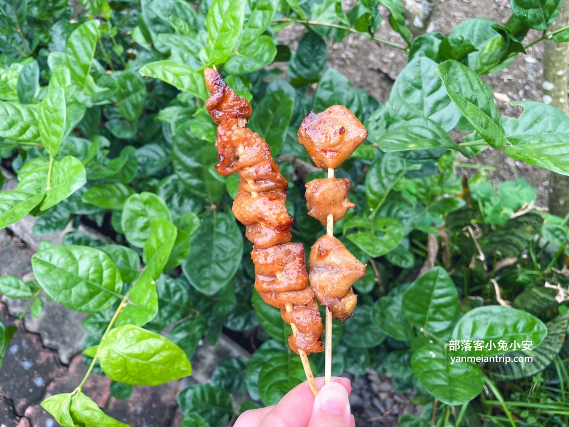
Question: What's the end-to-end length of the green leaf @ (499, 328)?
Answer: about 5.3 cm

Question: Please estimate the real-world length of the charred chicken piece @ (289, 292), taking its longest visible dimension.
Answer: about 5.3 cm

